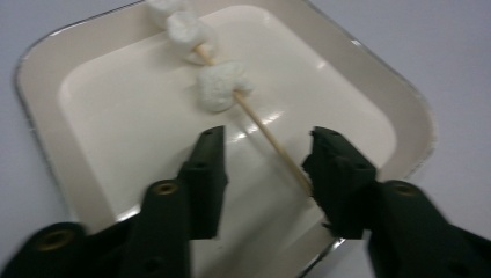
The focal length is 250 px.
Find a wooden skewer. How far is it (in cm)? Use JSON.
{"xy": [199, 51], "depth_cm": 13.1}
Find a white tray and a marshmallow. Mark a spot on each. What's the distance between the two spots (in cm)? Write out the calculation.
White tray: pixel (107, 83), depth ≈ 13.2 cm
Marshmallow: pixel (222, 79), depth ≈ 12.0 cm
Offset in the image plane ≈ 6.2 cm
Depth offset = 13.2 - 12.0 = 1.2 cm
Total distance = √(offset in the image plane² + depth offset²) = √(6.2² + 1.2²) = 6.3 cm
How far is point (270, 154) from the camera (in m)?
0.12
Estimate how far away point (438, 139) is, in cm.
13.2
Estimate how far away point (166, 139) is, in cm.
11.9
